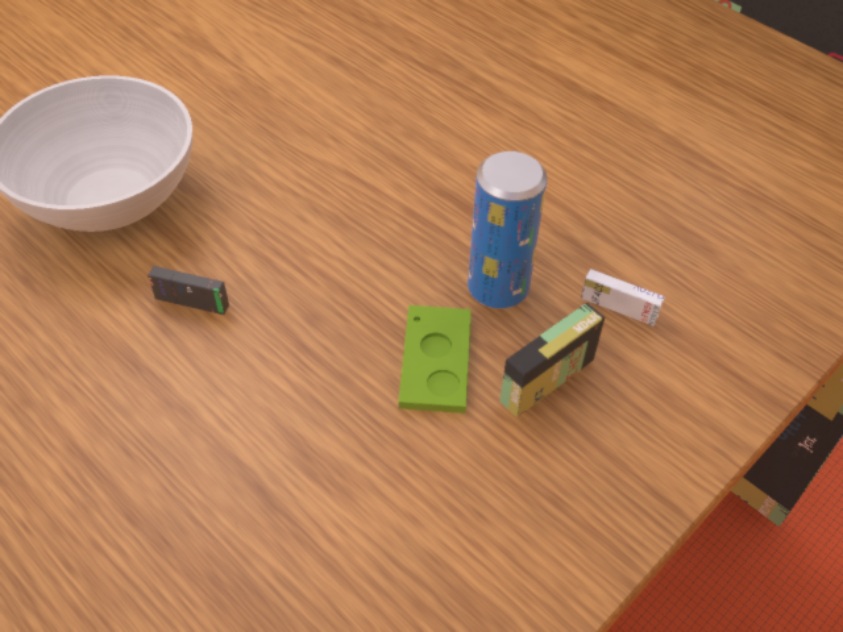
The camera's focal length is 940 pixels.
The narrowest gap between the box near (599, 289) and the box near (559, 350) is 4.9 cm.
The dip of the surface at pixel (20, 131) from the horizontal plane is 70°.
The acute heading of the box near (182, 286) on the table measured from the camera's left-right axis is 15°.
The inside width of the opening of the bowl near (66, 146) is 16.6 cm.
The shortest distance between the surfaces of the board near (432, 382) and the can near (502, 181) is 1.3 cm.
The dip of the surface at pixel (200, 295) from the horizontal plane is 90°.
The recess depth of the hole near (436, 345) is 0.5 cm.
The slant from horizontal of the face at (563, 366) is 90°.
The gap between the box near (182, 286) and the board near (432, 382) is 15.0 cm.
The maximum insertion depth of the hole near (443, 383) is 0.3 cm.
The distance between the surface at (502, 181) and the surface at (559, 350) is 13.3 cm.
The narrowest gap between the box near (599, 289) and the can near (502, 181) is 4.4 cm.
